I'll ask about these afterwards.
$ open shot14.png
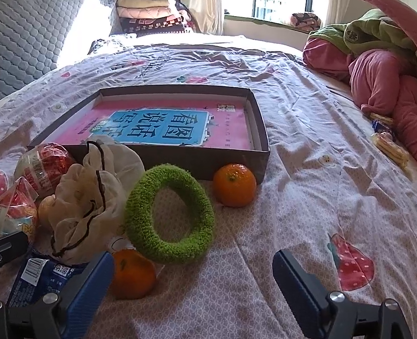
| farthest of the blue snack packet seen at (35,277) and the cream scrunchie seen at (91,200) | the cream scrunchie |
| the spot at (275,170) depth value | 23.0cm |
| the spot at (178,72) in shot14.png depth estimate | 55.0cm |
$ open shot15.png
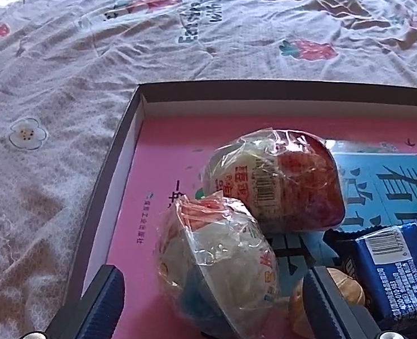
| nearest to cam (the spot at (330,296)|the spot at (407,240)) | the spot at (330,296) |
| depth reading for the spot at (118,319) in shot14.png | 10.6cm |
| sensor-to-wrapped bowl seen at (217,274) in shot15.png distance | 12.2cm |
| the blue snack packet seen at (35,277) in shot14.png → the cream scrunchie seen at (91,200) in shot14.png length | 8.1cm |
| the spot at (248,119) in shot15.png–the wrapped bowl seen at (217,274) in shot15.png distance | 17.7cm |
